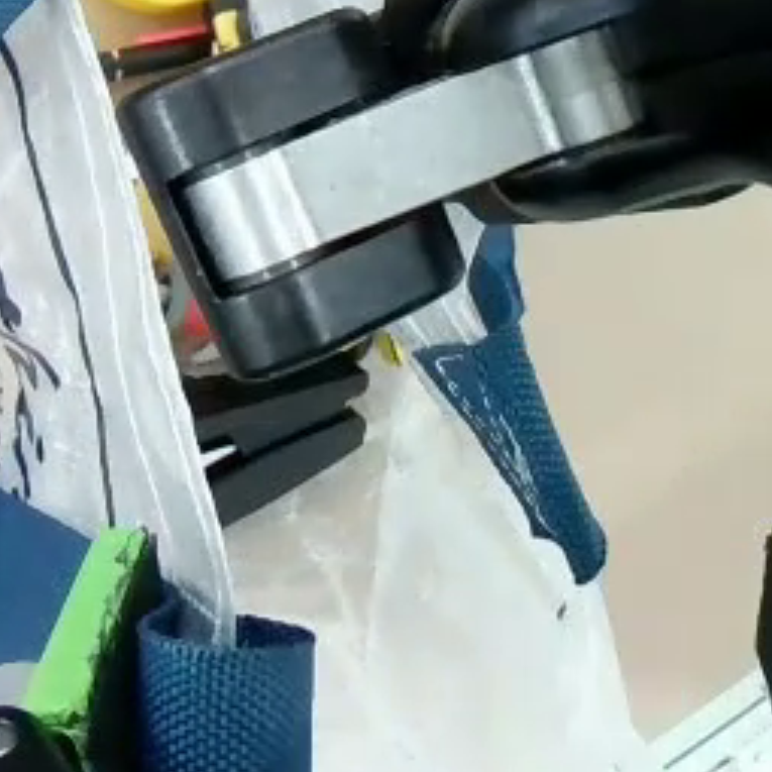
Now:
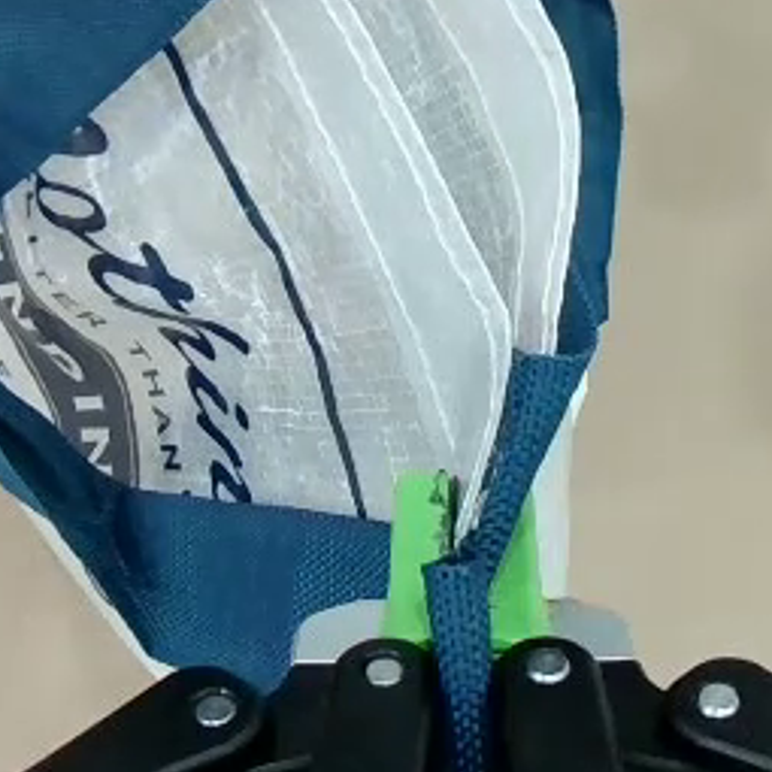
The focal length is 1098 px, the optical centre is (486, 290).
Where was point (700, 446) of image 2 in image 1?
[563, 441]
